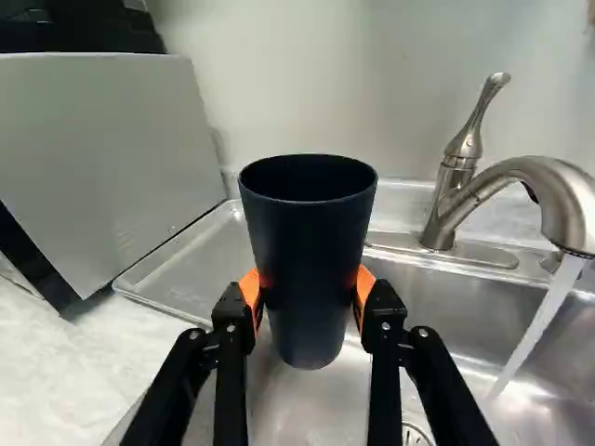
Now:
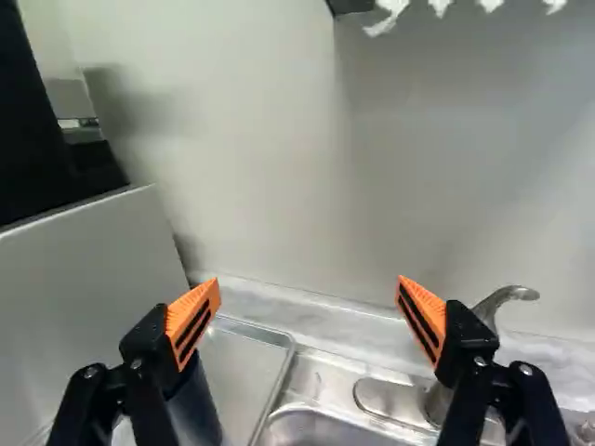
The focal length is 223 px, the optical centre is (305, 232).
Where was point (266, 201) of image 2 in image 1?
[287, 76]
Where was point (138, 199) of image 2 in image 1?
[179, 66]
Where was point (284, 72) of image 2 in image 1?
out of view
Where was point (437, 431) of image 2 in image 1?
[433, 254]
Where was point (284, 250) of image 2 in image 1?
[303, 129]
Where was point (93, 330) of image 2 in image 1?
[153, 166]
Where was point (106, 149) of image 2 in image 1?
[149, 20]
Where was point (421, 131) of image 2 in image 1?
out of view
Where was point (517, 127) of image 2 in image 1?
out of view
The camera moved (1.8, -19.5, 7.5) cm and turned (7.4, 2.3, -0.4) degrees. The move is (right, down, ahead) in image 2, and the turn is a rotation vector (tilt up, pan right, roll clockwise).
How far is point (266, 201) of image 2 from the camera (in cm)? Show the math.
Match in image 1: (287, 76)
Lens distortion: small
Without the rotation = (287, 76) rotated by (-7.4, -2.3, 0.4) degrees = (281, 115)
Disparity in y = 115 - 201 = -86 px
Pixels from centre = 115 - 232 = -117 px
Depth = (focal length * move down - pixels from centre * move ahead) / disparity = (223 * (-19.5) - (-117) * 7.5) / (-86) = (-4348.5 - (-877.5)) / (-86) = -3471 / (-86) = 40.4 cm
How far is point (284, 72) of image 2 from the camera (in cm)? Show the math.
Match in image 1: out of view, so can't triangulate
Depth ≈ 29.7 cm
